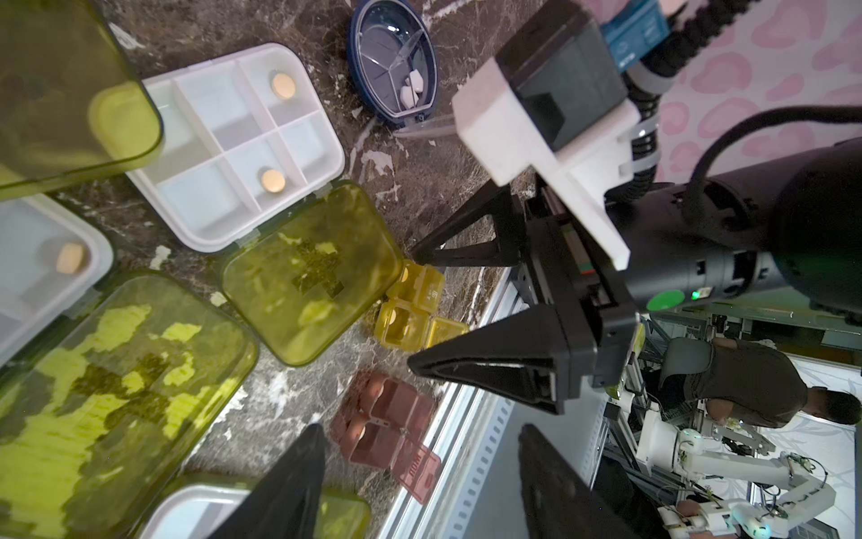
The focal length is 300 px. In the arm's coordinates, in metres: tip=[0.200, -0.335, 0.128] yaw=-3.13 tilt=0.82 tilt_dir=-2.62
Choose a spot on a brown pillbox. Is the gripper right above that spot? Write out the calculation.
Brown pillbox: at (388, 425)
Spot straight below the gripper: (287, 344)
Offset right in the image ≈ 0.059 m
Offset up in the image ≈ -0.066 m
Image right, in the arm's axes = (cos(yaw), sin(yaw)) = (cos(-3.13), sin(-3.13)) = (-1.000, -0.012)
Image up, in the arm's axes = (-sin(yaw), cos(yaw)) = (0.012, -1.000)
Move = offset right × image right + offset up × image up = 0.059 × (-1.000, -0.012) + (-0.066) × (0.012, -1.000) = (-0.060, 0.065) m
Goal = tip + move = (0.200, -0.335) + (-0.060, 0.065) = (0.140, -0.270) m
Distance to move = √((-0.060)² + 0.065²) = 0.088 m
Lined up (within 0.02 m)? 0.088 ≥ 0.02, so no
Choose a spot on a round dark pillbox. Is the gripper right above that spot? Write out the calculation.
Round dark pillbox: at (394, 61)
Spot straight below the gripper: (287, 344)
Offset right in the image ≈ 0.080 m
Offset up in the image ≈ 0.175 m
Image right, in the arm's axes = (cos(yaw), sin(yaw)) = (cos(-3.13), sin(-3.13)) = (-1.000, -0.012)
Image up, in the arm's axes = (-sin(yaw), cos(yaw)) = (0.012, -1.000)
Move = offset right × image right + offset up × image up = 0.080 × (-1.000, -0.012) + 0.175 × (0.012, -1.000) = (-0.078, -0.176) m
Goal = tip + move = (0.200, -0.335) + (-0.078, -0.176) = (0.122, -0.511) m
Distance to move = √((-0.078)² + (-0.176)²) = 0.193 m
Lined up (within 0.02 m)? 0.193 ≥ 0.02, so no
